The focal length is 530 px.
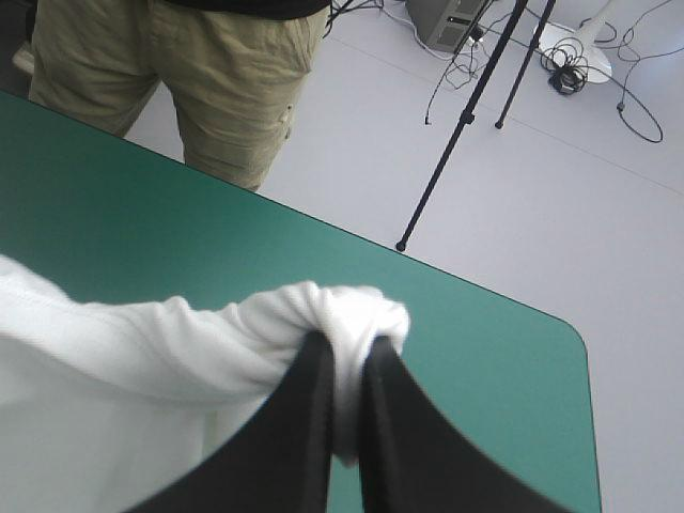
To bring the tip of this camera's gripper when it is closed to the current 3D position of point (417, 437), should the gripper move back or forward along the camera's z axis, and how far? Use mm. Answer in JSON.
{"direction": "back", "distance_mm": 45}

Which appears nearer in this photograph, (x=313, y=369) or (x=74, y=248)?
(x=313, y=369)

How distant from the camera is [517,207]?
1982 millimetres

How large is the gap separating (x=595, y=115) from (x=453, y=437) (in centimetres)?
287.1

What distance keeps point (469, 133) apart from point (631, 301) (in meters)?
0.87

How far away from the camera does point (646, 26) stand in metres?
3.16

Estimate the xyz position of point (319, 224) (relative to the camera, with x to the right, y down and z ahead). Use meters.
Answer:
(-0.024, -0.008, 0.568)

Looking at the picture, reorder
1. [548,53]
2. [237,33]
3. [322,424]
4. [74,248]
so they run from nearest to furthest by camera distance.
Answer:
[322,424], [74,248], [237,33], [548,53]

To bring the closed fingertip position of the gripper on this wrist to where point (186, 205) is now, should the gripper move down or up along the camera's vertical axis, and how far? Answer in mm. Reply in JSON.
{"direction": "up", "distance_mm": 58}

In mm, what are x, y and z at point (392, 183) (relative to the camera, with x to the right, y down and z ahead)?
(179, -168, 1823)

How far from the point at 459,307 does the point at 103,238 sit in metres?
0.36

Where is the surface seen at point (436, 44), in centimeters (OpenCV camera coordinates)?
(43.1, -84.6, 239.2)

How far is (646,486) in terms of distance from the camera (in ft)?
4.85

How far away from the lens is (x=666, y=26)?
3.17 meters

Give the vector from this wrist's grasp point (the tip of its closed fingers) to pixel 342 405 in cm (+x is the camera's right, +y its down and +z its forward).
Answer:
(-0.1, 0.2, -1.7)

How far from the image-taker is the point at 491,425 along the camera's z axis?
0.49 metres

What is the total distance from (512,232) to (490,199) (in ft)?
0.49

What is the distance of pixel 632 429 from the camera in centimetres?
157.6

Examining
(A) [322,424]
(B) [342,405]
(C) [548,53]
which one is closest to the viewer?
(A) [322,424]

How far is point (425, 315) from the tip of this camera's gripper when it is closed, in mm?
434

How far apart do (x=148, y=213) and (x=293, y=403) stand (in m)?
0.46

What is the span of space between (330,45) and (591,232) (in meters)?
1.28

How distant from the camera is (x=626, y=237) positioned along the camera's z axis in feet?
6.92

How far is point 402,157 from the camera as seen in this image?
6.298 feet

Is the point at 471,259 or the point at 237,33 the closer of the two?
the point at 237,33

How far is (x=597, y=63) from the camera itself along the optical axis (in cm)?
277.9

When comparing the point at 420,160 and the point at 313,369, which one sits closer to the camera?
the point at 313,369
